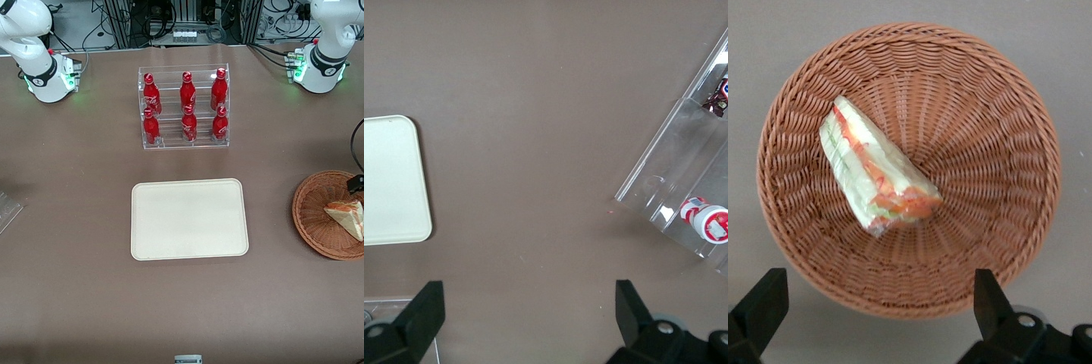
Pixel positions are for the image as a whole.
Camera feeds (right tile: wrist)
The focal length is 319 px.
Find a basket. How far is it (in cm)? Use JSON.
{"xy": [987, 135], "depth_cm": 33.2}
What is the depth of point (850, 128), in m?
0.28
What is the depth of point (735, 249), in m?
0.39
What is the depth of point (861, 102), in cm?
33.2
